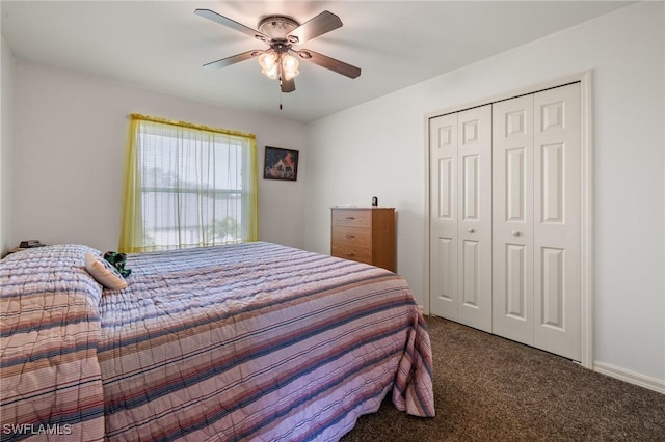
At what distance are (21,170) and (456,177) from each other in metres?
4.07

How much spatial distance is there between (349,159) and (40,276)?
3280 millimetres

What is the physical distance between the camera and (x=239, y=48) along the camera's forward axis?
92.4 inches

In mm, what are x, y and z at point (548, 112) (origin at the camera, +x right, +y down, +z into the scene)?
(1692, -852, 2201)

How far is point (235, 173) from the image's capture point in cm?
381

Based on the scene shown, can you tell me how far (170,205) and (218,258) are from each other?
4.90 ft

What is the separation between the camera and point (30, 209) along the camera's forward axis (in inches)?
103

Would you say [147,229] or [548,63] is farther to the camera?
[147,229]

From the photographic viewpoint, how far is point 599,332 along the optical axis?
198 cm

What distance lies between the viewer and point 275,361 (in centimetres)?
116

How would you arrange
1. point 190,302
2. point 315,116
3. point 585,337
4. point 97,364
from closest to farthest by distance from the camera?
point 97,364
point 190,302
point 585,337
point 315,116

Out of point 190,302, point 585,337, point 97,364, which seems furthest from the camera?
point 585,337

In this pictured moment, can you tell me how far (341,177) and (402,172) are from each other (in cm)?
105

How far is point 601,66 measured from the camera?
1.96 m

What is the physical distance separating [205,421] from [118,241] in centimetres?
281

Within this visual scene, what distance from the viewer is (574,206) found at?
2.08 metres

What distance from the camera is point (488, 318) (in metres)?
2.57

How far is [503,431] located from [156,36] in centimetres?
343

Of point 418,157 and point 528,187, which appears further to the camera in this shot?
point 418,157

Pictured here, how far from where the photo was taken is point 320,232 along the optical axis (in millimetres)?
4359

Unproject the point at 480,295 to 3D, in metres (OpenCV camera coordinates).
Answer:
(1.39, 0.70, 2.62)

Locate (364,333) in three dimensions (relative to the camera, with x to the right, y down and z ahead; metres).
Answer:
(0.17, 0.59, 1.48)

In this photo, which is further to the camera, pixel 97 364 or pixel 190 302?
pixel 190 302
